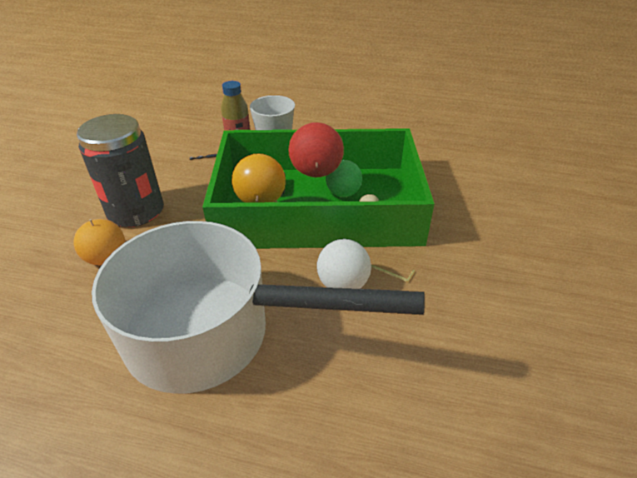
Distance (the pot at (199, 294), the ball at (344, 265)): 7.4 inches
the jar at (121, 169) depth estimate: 24.5 inches
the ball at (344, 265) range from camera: 21.6 inches
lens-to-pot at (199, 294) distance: 23.2 inches
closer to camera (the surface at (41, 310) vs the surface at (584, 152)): the surface at (41, 310)
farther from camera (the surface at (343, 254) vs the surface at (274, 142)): the surface at (274, 142)
